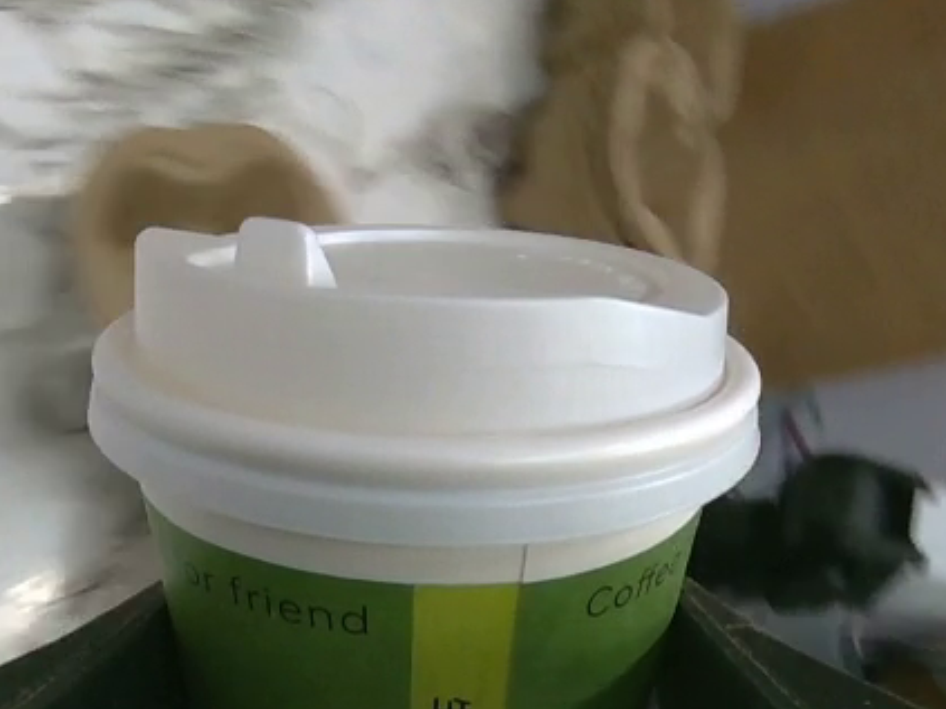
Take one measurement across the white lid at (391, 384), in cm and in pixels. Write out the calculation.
Actual size ≈ 7.4 cm
Edges: (94, 370), (753, 402)
Size in pixels = √((753 − 94)² + (402 − 370)²) = 660 px
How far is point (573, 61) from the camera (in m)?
0.432
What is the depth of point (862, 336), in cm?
64.4
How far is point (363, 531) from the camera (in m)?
0.086
